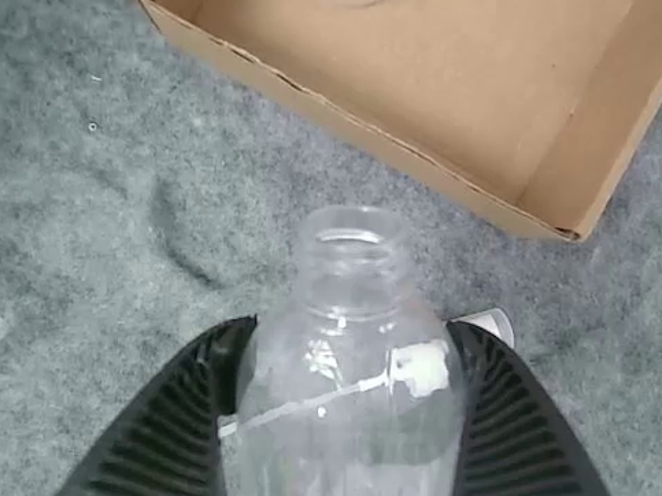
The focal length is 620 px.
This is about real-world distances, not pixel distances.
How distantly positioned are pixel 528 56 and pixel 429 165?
8.0cm

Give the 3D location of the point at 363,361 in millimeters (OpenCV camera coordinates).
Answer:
(6, 21, 117)

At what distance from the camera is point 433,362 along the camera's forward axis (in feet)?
0.386

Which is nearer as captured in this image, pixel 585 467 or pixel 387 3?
pixel 585 467

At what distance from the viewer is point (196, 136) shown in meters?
0.229

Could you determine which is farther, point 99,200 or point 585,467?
point 99,200

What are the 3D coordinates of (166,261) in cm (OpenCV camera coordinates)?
(-6.0, 0.5, 23.1)

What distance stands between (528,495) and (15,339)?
0.200 meters

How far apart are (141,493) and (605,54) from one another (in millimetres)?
235

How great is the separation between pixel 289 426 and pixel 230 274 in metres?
0.122

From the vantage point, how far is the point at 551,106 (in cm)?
24.4

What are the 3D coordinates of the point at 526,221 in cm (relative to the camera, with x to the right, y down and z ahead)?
(6.5, -0.9, 20.1)

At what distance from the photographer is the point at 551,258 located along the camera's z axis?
237mm

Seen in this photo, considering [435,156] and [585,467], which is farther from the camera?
[435,156]

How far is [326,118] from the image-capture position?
0.703 ft

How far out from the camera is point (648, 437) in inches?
9.59

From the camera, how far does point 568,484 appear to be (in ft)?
0.276

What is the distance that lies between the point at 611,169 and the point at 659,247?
0.067 meters

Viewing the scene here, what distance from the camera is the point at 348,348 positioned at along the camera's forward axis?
11.8 cm

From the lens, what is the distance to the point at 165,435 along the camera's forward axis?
0.098 m

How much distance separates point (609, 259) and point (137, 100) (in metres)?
0.188
